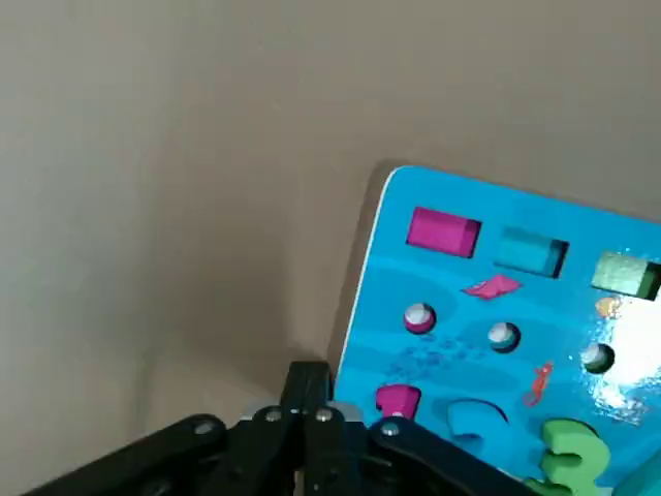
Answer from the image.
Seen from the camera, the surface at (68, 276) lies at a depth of 15 centimeters.
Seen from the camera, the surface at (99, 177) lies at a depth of 14 centimeters.
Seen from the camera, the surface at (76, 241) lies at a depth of 15 centimeters.
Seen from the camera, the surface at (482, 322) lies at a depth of 14 centimeters.
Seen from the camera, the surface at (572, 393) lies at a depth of 15 centimeters.
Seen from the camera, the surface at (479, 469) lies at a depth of 9 centimeters.
